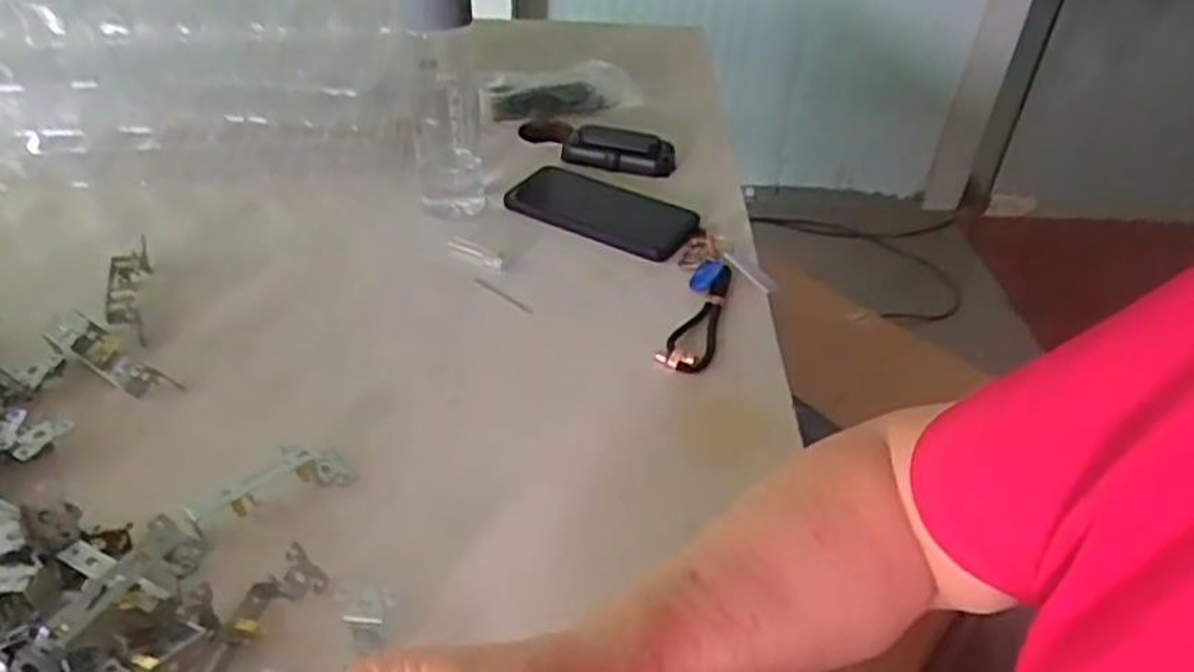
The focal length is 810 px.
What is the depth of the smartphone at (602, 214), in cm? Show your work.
Edges: (515, 185), (688, 241)
Real size across the view ≈ 16.2 cm
Apparent size = √((688 - 515)² + (241 - 185)²) = 182 px
Depth = focal length × real size / apparent size = 810 × 16.2 / 182 = 72.1 cm
